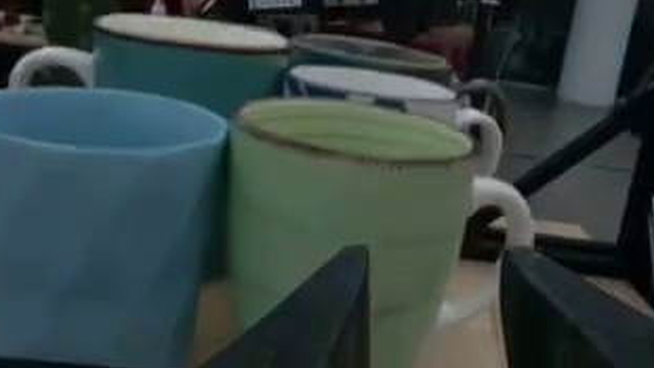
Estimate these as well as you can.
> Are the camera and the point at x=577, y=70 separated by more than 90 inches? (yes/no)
yes
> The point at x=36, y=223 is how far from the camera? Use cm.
Approximately 21.1 centimetres.
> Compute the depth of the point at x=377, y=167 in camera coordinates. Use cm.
20.8 centimetres from the camera.
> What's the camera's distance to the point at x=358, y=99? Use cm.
Approximately 29.2 centimetres.
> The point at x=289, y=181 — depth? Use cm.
I'd say 21.5 centimetres.
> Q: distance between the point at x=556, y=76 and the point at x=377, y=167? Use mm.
Best guess: 5251 millimetres.
